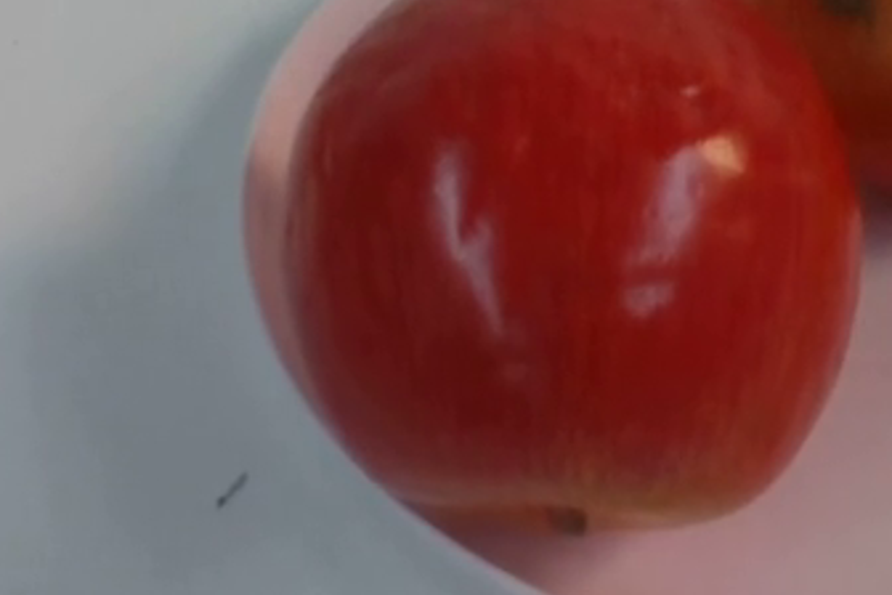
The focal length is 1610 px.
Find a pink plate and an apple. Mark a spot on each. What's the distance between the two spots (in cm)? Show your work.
Pink plate: at (818, 577), depth ≈ 23.7 cm
Apple: at (574, 219), depth ≈ 19.1 cm
Gap across the image ≈ 6.8 cm
Depth gap = 23.7 - 19.1 = 4.6 cm
Total distance = √(gap across the image² + depth gap²) = √(6.8² + 4.6²) = 8.2 cm
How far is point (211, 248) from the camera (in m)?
0.29
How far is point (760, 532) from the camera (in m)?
0.24
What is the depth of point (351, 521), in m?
0.25
